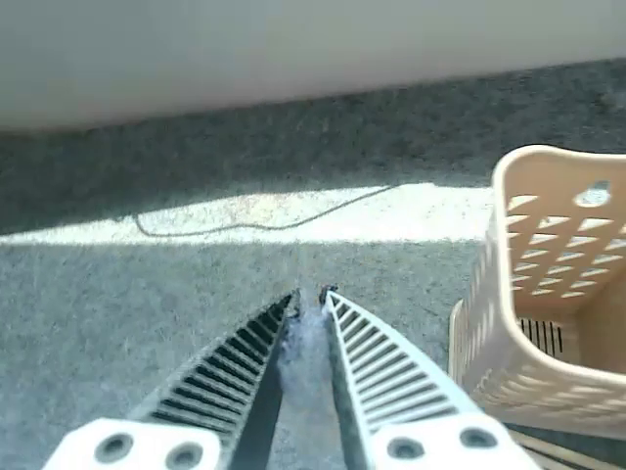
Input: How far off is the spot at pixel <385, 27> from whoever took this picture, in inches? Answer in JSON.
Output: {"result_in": 13.3}
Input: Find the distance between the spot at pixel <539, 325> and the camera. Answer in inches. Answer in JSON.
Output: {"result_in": 10.5}
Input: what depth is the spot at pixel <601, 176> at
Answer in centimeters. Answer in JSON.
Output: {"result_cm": 15.8}
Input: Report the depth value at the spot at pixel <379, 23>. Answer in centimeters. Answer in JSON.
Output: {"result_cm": 33.5}
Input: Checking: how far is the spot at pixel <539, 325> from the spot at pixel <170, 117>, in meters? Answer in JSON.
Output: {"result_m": 0.347}
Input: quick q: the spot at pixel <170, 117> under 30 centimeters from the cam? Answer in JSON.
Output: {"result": false}
